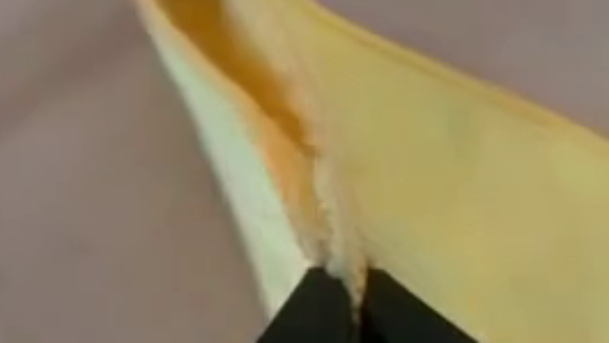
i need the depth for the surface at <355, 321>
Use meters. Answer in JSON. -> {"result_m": 0.088}
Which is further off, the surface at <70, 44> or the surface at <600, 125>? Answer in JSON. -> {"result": "surface at <600, 125>"}
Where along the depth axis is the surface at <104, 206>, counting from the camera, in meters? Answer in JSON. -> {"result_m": 0.208}
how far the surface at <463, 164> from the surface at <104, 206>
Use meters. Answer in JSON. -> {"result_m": 0.111}
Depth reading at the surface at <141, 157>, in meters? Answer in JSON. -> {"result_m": 0.213}
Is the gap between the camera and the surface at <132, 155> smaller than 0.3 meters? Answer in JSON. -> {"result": true}
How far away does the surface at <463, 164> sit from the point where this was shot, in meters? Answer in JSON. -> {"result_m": 0.237}
